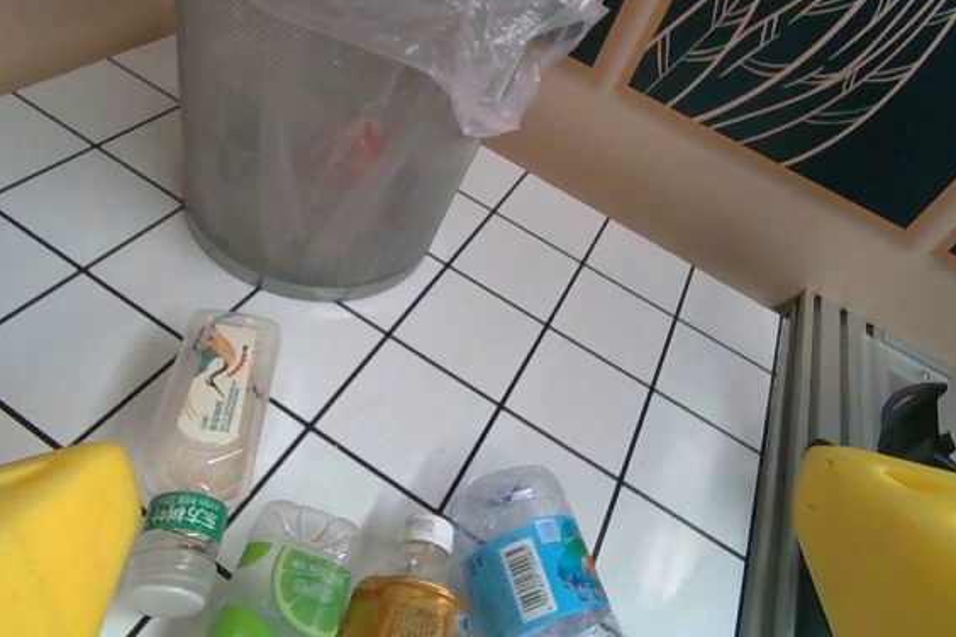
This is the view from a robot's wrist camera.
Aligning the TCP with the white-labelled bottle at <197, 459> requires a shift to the left.
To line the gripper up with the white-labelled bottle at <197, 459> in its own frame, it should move 0.138 meters left and 0.189 meters down.
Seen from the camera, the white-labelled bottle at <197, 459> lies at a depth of 0.350 meters.
